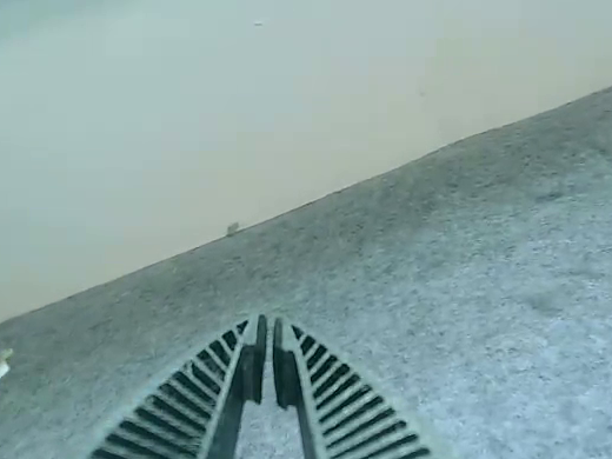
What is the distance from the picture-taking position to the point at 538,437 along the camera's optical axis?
22.2 centimetres

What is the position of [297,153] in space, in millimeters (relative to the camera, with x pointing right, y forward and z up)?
(-7, 450, 65)

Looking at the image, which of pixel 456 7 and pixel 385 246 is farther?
pixel 456 7

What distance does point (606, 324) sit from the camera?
260 millimetres

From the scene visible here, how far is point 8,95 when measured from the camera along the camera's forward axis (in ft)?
1.26

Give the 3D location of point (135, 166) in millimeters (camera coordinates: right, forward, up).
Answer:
(-136, 426, 50)

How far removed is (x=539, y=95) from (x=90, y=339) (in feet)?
1.40

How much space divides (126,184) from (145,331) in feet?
0.41

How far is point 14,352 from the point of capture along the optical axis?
0.41 m

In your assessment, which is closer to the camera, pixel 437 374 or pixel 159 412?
pixel 159 412

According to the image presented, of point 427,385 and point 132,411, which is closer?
point 132,411

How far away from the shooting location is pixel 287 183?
46.0 cm

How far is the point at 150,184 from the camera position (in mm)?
434

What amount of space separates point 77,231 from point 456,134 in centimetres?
33.6

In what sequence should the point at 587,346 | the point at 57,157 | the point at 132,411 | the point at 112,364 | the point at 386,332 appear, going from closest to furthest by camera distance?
1. the point at 132,411
2. the point at 587,346
3. the point at 386,332
4. the point at 112,364
5. the point at 57,157

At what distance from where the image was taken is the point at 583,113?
0.45 m

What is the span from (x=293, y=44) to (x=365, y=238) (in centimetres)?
16.0

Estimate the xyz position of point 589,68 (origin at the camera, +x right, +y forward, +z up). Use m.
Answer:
(0.251, 0.471, 0.142)

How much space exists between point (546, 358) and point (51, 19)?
374mm

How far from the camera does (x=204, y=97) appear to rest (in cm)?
41.3

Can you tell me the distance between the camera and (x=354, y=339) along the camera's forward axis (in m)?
0.30

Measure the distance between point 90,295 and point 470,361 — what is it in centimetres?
32.1

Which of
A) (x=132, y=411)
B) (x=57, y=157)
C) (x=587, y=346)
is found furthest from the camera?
(x=57, y=157)
